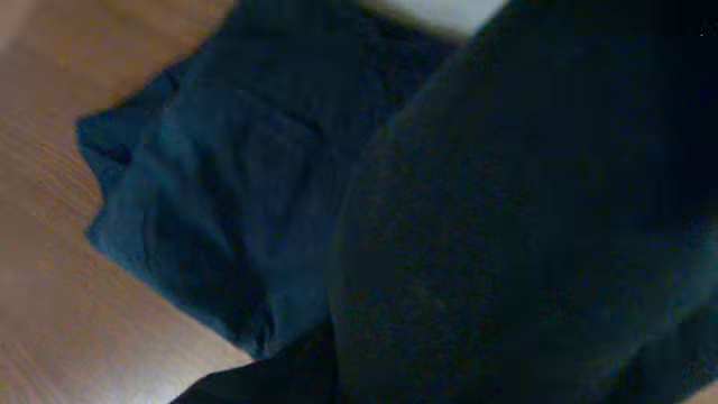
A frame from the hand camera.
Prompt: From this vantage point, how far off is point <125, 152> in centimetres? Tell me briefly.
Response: 28 centimeters or so.

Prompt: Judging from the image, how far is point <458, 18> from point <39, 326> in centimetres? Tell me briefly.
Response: Estimated: 42 centimeters.

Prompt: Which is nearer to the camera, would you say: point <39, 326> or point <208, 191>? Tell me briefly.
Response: Point <208, 191> is nearer the lens.

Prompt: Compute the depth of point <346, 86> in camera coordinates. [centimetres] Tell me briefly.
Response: 25 centimeters or so.

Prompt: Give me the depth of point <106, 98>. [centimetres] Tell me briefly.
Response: The depth is 34 centimeters.

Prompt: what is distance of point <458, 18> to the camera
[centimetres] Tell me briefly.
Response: Roughly 25 centimeters.

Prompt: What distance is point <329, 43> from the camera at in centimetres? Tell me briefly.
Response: Its depth is about 26 centimeters.

